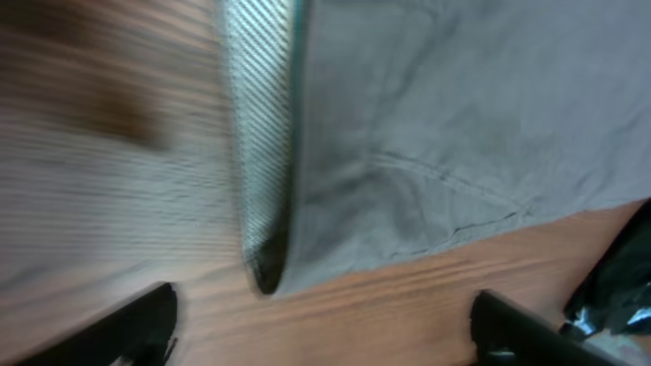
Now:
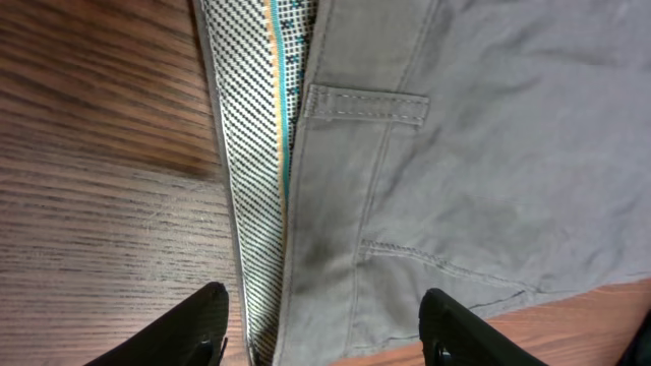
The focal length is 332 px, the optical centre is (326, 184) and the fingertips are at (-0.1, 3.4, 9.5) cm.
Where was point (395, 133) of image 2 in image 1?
[412, 19]
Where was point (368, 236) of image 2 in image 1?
[376, 143]
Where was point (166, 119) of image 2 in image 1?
out of view
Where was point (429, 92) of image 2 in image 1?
out of view
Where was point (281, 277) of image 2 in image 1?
[289, 184]
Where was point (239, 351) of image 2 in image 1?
[232, 265]
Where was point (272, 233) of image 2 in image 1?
[277, 130]
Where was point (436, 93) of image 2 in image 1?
out of view
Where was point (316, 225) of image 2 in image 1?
[323, 123]
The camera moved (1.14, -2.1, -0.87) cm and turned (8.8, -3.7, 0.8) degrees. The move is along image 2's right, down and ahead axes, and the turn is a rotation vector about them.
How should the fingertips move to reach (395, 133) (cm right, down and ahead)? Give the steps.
Match in image 1: (412, 19)
Lens distortion: small
With the camera's turn undone = (412, 19) rotated by (-8.8, 3.7, -0.8) degrees = (427, 75)
Shift in y = 75 - 133 = -58 px
Pixels from centre = 75 - 184 = -109 px
Depth = (focal length × move down - pixels from centre × move ahead) / shift = (332 × (-2.1) - (-109) × (-0.87)) / (-58) = (-697.2 - 94.83) / (-58) = -792.03 / (-58) = 13.7 cm
Right of the camera = (x - centre x) × depth / focal length = (395 - 326) × 13.7 / 332 = 2.8 cm
Down from the camera = (y - centre y) × depth / focal length = (133 - 184) × 13.7 / 332 = -2.1 cm
From the fingertips = (right, down, depth) - fingertips = (2.8, -2.1, 13.7) - (-0.1, 3.4, 9.5) = (2.9, -5.5, 4.2) cm
Between the fingers? no
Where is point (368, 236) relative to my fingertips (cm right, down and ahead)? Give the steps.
Match in image 1: (376, 143)
Lens distortion: small
With the camera's turn undone = (376, 143) rotated by (-8.8, 3.7, -0.8) degrees = (398, 193)
Shift in y = 193 - 236 = -43 px
Pixels from centre = 193 - 184 = 9 px
Depth = (focal length × move down - pixels from centre × move ahead) / shift = (332 × (-2.1) - 9 × (-0.87)) / (-43) = (-697.2 - (-7.83)) / (-43) = -689.37 / (-43) = 16.0 cm
Right of the camera = (x - centre x) × depth / focal length = (368 - 326) × 16.0 / 332 = 2.0 cm
Down from the camera = (y - centre y) × depth / focal length = (236 - 184) × 16.0 / 332 = 2.5 cm
From the fingertips = (right, down, depth) - fingertips = (2.0, 2.5, 16.0) - (-0.1, 3.4, 9.5) = (2.1, -0.9, 6.5) cm
Between the fingers? no
